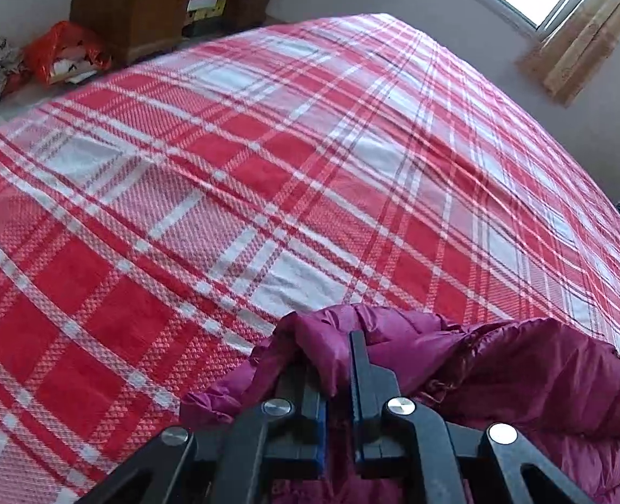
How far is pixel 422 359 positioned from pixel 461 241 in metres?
0.189

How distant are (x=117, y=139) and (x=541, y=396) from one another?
0.949ft

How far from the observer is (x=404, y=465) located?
2.50 inches

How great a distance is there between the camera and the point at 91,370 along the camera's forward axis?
0.369 ft

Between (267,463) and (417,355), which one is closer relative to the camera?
(267,463)

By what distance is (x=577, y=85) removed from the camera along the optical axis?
123.6cm

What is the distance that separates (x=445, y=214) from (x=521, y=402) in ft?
0.659

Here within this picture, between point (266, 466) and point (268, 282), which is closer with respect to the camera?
point (266, 466)

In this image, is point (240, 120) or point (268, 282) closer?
point (268, 282)

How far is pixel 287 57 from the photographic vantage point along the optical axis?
14.17 inches

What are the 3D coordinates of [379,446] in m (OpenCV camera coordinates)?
(0.016, 0.046, 0.067)

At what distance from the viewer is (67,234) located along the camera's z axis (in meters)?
0.140

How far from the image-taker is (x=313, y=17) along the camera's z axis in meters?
1.739

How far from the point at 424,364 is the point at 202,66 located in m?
0.324

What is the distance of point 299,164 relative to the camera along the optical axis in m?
0.241

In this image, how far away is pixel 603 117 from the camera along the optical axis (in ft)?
4.265

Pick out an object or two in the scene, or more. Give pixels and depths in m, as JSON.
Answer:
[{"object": "plaid bed", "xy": [221, 207], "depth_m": 0.189}]

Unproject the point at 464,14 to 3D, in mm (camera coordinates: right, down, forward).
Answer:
(856, -1377, 1398)
